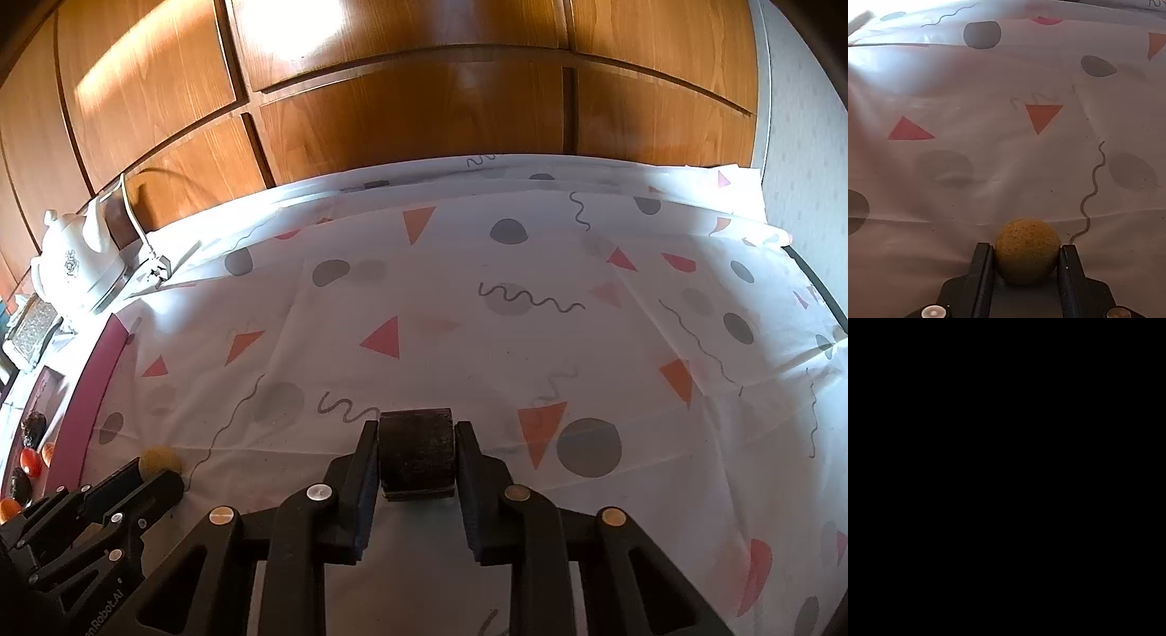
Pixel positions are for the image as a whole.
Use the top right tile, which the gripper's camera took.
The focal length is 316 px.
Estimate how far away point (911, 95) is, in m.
0.196
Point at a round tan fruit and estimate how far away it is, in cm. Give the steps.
Position in the image: (1026, 259)
Opposite edges: (1027, 218), (1027, 285)
Size in the image = 285 - 218 = 67 px
Physical size ~ 2.5 cm
Depth = focal length * physical size / size in the image = 316 * 2.5 / 67 = 11.8 cm
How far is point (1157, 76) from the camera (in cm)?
25.2
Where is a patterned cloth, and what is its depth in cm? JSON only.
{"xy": [974, 131], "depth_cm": 17.9}
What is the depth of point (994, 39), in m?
0.244
